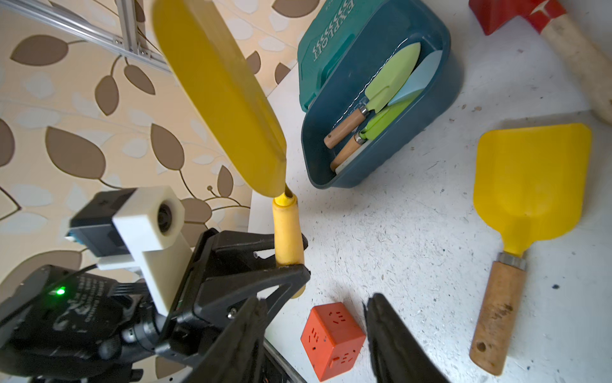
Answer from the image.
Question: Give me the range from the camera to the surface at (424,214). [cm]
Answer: It's 25.5 centimetres away.

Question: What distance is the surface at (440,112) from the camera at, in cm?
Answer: 24.7 centimetres from the camera.

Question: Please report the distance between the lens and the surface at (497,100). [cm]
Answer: It's roughly 21.3 centimetres from the lens.

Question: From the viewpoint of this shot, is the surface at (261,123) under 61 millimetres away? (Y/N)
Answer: N

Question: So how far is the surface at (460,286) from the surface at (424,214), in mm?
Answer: Close to 76 millimetres.

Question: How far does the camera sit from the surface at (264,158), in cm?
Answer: Its depth is about 10.1 centimetres.

